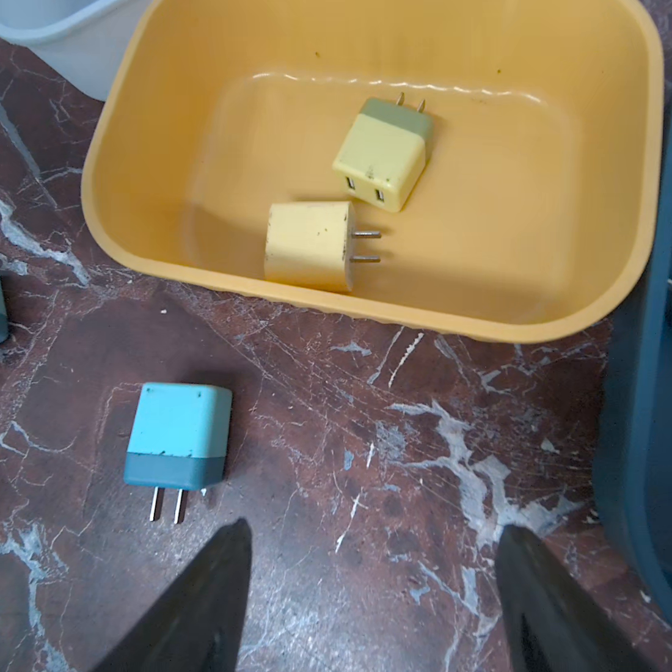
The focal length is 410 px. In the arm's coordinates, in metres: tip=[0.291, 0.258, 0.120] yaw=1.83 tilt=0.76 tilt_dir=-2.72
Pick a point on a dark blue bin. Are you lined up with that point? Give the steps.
Dark blue bin: pixel (642, 383)
Spot straight below the gripper: (406, 486)
Offset right in the picture ≈ 0.085 m
Offset up in the picture ≈ 0.040 m
Picture right, in the arm's axes = (cos(yaw), sin(yaw)) = (cos(1.83), sin(1.83)) = (-0.256, 0.967)
Picture up, in the arm's axes = (-sin(yaw), cos(yaw)) = (-0.967, -0.256)
Move = offset right × picture right + offset up × picture up = 0.085 × (-0.256, 0.967) + 0.040 × (-0.967, -0.256) = (-0.060, 0.072) m
Goal = tip + move = (0.291, 0.258) + (-0.060, 0.072) = (0.231, 0.330) m
Length of the move = √((-0.060)² + 0.072²) = 0.094 m
Lined up (within 0.02 m)? 0.094 ≥ 0.02, so no
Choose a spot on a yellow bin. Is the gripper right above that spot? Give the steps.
Yellow bin: pixel (102, 193)
Spot straight below the gripper: (406, 486)
Offset right in the picture ≈ -0.136 m
Offset up in the picture ≈ 0.123 m
Picture right, in the arm's axes = (cos(yaw), sin(yaw)) = (cos(1.83), sin(1.83)) = (-0.256, 0.967)
Picture up, in the arm's axes = (-sin(yaw), cos(yaw)) = (-0.967, -0.256)
Move = offset right × picture right + offset up × picture up = -0.136 × (-0.256, 0.967) + 0.123 × (-0.967, -0.256) = (-0.084, -0.163) m
Goal = tip + move = (0.291, 0.258) + (-0.084, -0.163) = (0.207, 0.095) m
Length of the move = √((-0.084)² + (-0.163)²) = 0.183 m
Lined up (within 0.02 m)? 0.183 ≥ 0.02, so no
